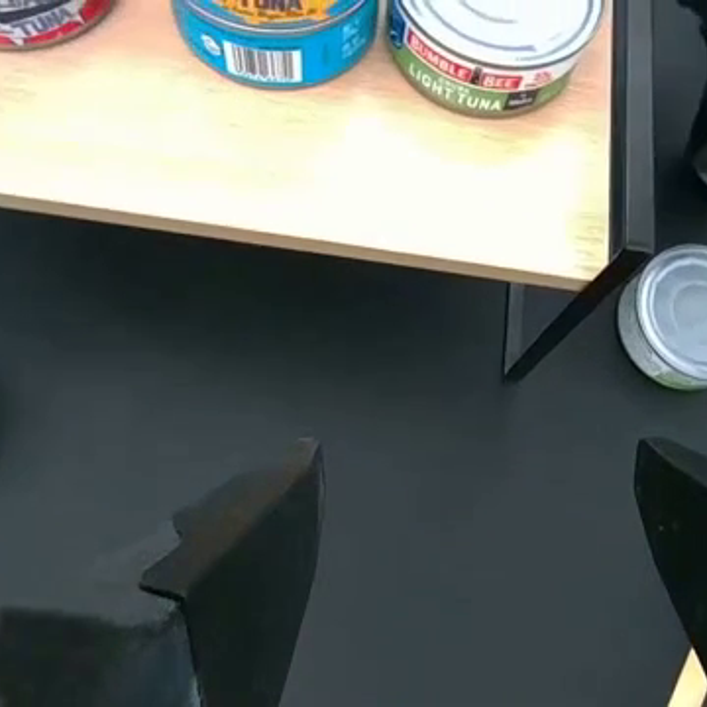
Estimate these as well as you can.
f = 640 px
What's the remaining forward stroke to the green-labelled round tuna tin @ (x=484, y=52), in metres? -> 0.162
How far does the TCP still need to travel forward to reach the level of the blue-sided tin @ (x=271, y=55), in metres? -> 0.164
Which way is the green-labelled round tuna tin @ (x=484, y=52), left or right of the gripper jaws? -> right
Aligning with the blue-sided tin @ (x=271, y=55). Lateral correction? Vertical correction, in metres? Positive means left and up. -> (0.064, 0.081)
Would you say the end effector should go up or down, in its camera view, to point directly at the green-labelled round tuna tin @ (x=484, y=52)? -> up
